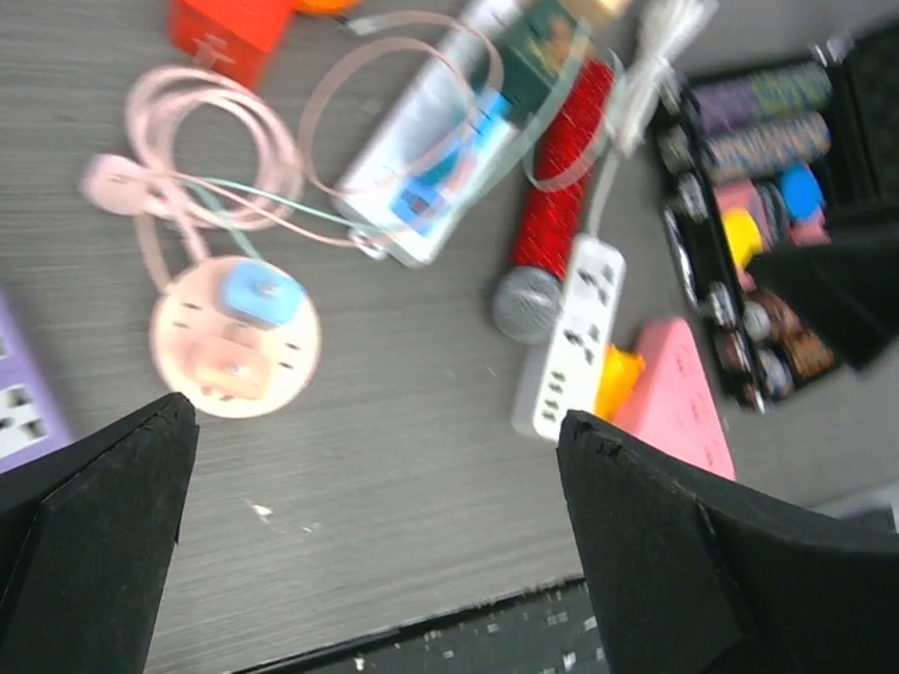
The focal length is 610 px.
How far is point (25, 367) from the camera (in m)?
0.332
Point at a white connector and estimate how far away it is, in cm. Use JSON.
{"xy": [566, 361], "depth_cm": 46.2}
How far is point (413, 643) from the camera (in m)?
0.436
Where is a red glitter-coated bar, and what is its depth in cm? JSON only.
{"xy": [549, 225], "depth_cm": 45.7}
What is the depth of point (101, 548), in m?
0.096
